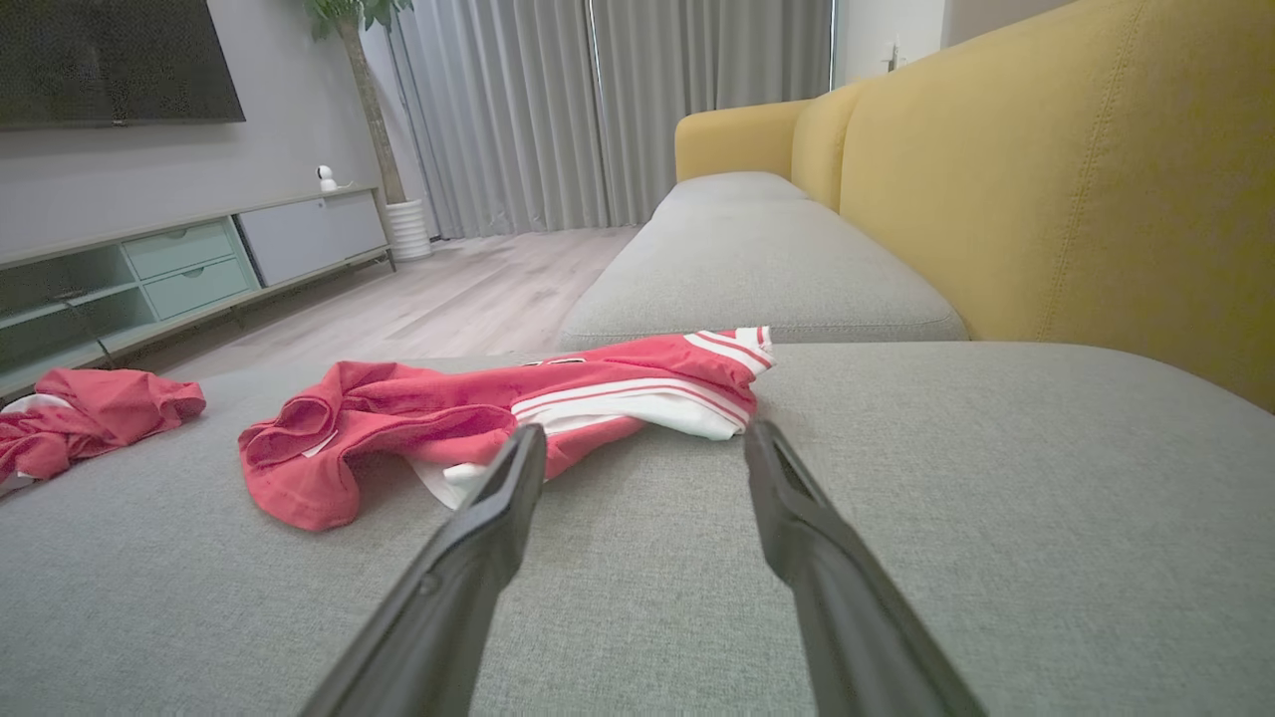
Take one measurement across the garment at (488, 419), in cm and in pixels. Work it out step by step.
True size ≈ 34.6 cm
Edges: (242, 461), (760, 374)
Size in pixels = √((760 − 242)² + (461 − 374)²) = 525 px
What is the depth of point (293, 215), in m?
2.239
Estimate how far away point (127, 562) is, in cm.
26.9
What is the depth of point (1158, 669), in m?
0.167
